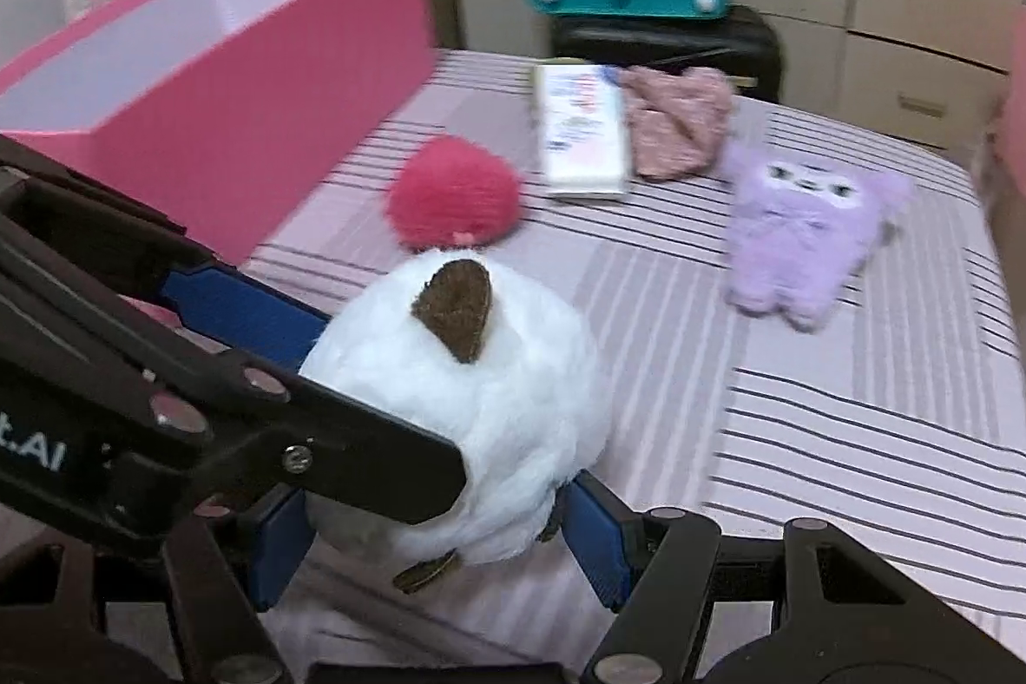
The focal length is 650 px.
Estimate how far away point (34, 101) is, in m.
0.347
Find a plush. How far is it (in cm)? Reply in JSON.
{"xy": [462, 346], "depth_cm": 13.1}
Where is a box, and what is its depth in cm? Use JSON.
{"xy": [211, 92], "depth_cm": 25.6}
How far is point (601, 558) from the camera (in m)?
0.118
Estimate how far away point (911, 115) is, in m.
0.861
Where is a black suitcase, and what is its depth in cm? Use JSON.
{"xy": [741, 45], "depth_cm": 74.9}
